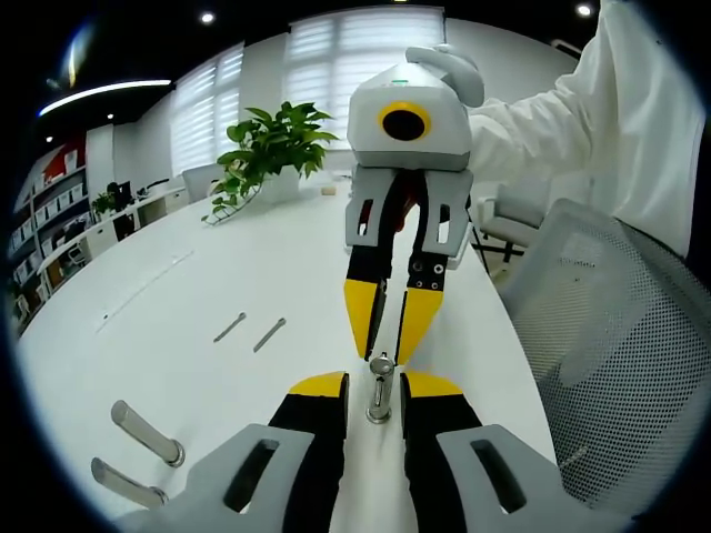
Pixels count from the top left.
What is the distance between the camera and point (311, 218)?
571 millimetres
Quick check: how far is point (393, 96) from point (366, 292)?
110 millimetres
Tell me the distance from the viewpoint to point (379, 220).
147 millimetres
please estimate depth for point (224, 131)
2204 millimetres
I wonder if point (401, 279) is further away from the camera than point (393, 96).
yes
